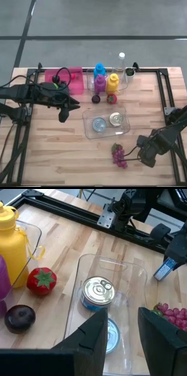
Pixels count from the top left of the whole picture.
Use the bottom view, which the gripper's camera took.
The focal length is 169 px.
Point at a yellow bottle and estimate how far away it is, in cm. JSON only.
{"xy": [6, 241], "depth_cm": 30.7}
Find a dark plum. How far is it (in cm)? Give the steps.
Position in the image: (19, 318)
Opposite edges: (9, 308), (29, 328)
Size in pixels = √((29 − 9)² + (328 − 308)²) = 28 px
True size ≈ 5.3 cm
Depth = focal length × true size / size in pixels = 169 × 5.3 / 28 = 32.0 cm
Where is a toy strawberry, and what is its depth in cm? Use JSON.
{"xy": [42, 281], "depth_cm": 37.8}
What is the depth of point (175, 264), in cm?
50.7
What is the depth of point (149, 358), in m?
0.087
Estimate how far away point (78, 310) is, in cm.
42.0
